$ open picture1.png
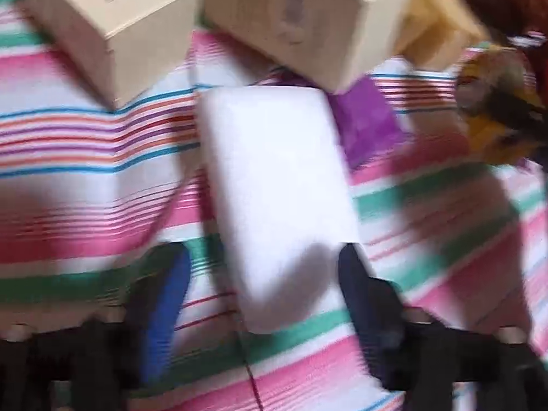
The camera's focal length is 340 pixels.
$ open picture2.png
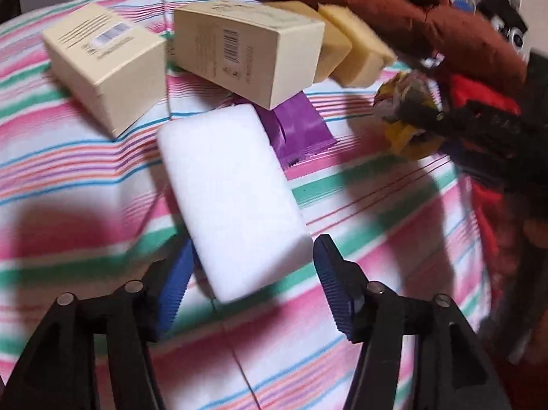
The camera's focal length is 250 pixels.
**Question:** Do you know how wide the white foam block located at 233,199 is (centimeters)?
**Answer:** 5.6 cm

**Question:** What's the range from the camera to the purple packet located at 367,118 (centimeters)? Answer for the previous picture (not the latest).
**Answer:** 15.8 cm

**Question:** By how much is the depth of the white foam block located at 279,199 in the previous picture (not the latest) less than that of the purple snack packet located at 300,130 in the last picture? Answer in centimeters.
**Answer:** 2.7 cm

